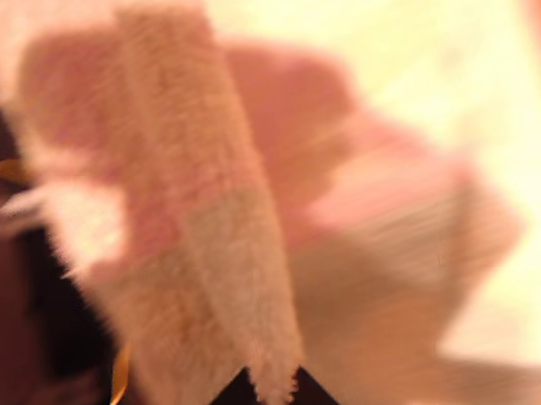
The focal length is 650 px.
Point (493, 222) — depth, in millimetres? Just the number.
202
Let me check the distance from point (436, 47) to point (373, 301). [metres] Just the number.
0.082
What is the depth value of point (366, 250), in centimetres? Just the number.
20.2
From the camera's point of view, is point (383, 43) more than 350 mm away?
no
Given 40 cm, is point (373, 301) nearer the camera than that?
yes
